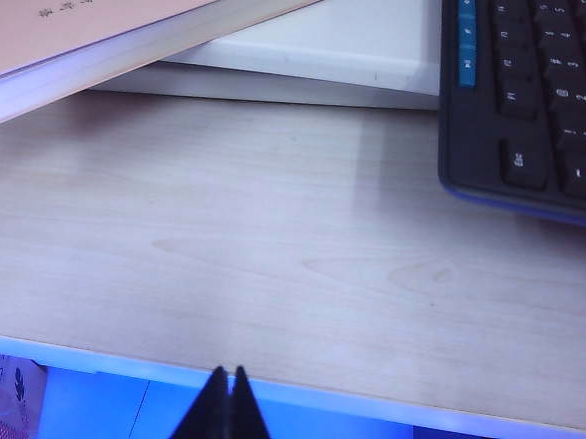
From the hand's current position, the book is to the left.
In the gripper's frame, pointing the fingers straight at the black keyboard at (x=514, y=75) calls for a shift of 10.0 cm right and 2.9 cm up.
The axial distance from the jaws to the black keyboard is 11.7 cm.
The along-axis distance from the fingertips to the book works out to 15.6 cm.
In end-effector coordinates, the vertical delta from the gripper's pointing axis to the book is 3.8 cm up.
